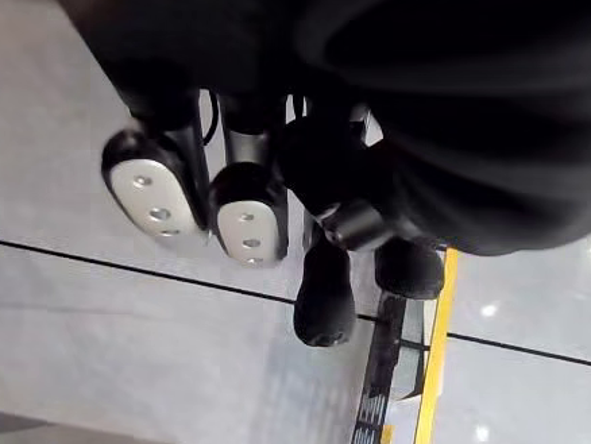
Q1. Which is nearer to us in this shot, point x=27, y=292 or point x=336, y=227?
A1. point x=336, y=227

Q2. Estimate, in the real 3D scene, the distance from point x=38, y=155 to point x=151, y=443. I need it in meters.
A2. roughly 0.368 m

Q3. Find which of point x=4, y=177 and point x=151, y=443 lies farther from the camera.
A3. point x=4, y=177

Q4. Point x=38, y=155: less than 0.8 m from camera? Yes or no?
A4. yes

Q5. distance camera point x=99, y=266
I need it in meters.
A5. roughly 0.488 m

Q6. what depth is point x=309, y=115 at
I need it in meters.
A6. roughly 0.093 m

